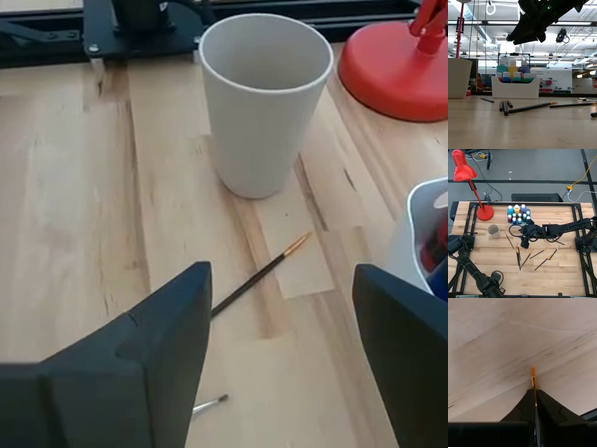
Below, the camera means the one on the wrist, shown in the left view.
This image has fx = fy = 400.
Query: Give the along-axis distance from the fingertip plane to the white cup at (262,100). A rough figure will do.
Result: 157 millimetres.
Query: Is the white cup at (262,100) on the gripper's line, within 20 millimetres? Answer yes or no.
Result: No.
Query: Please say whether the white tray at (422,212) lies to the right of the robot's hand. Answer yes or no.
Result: Yes.
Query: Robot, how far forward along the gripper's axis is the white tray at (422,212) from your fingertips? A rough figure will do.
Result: 169 millimetres.
